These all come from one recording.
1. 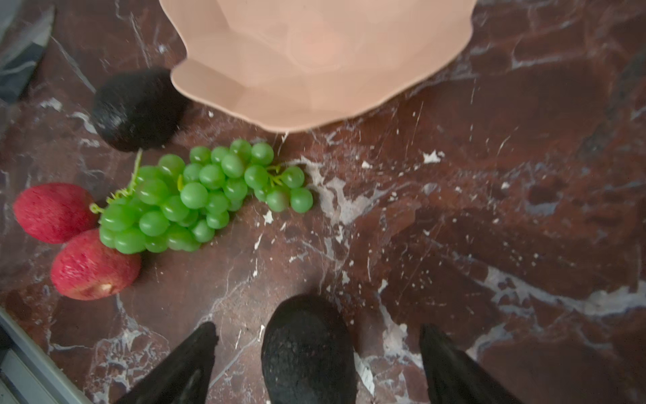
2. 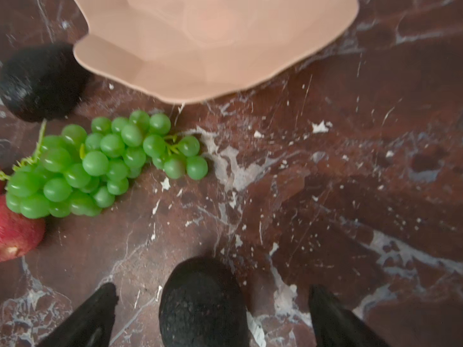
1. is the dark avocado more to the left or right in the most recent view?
left
